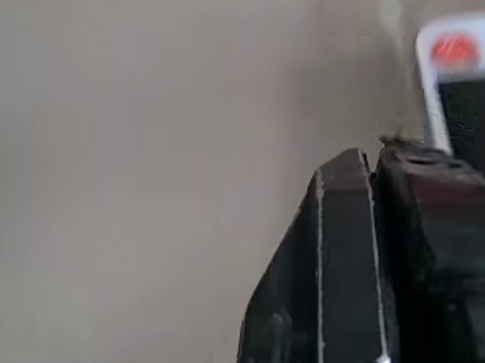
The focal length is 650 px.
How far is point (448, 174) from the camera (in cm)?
7.8
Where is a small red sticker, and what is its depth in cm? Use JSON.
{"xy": [456, 50], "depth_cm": 15.6}
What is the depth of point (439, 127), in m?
0.149
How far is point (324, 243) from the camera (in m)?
0.068
